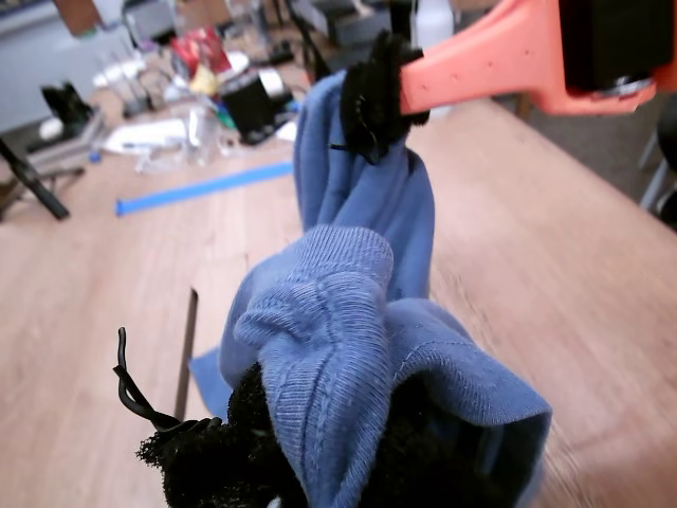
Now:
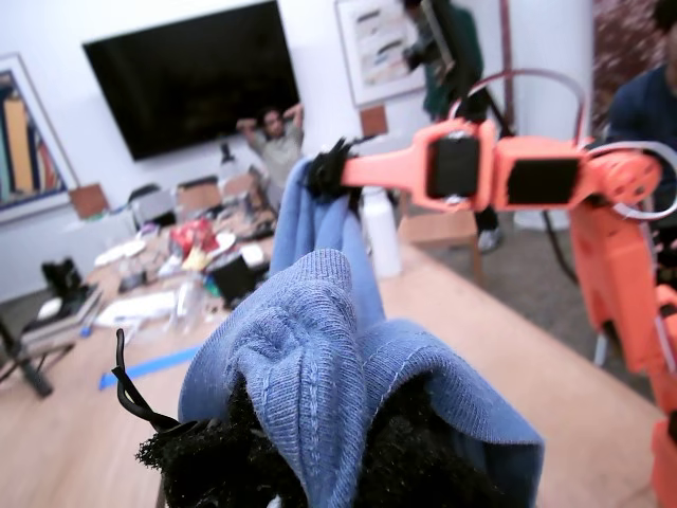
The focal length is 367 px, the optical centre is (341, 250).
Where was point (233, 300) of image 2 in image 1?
[250, 132]
